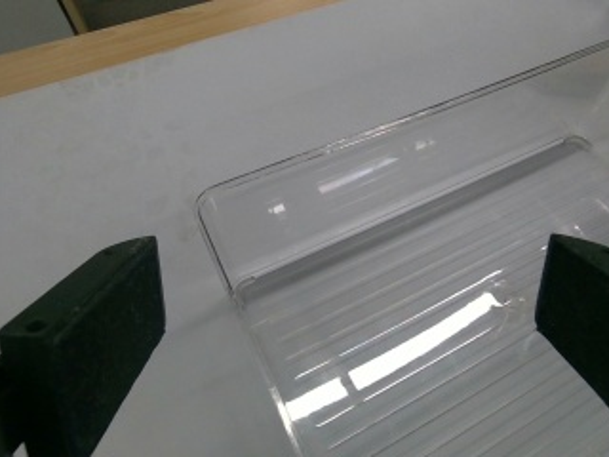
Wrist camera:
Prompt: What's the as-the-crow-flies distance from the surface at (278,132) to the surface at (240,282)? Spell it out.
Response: twelve centimetres

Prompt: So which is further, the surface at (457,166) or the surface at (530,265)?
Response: the surface at (457,166)

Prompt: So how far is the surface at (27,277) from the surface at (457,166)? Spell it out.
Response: twenty-six centimetres

